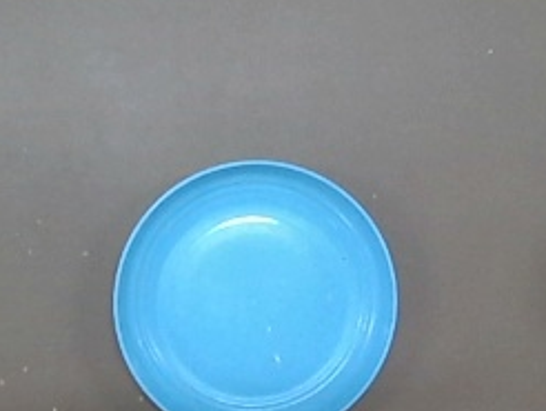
Input: The blue plate: how wide in centimetres? Just the number.
Output: 19.8
Input: So how far away from us is the blue plate in this picture in centimetres? Just the number.
Output: 61.9
